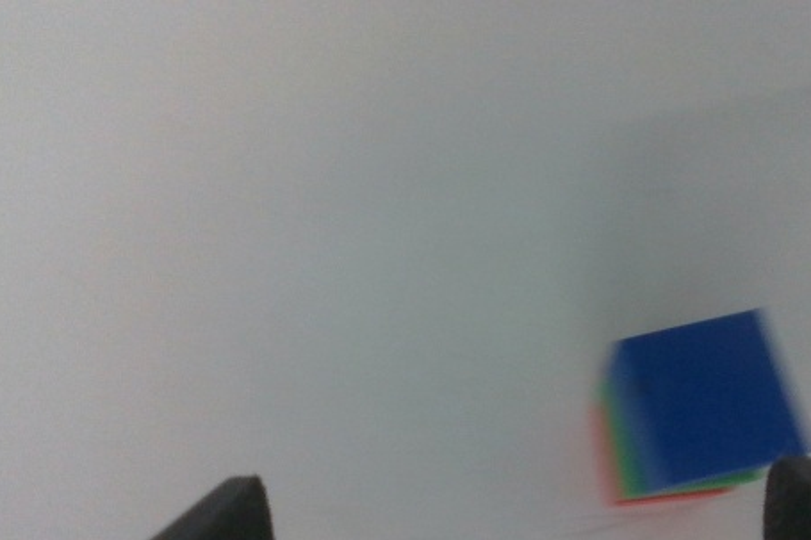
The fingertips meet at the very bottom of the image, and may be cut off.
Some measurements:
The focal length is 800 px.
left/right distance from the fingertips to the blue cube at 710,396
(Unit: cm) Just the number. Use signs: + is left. -6.5
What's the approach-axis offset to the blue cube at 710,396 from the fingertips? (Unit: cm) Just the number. 14.3
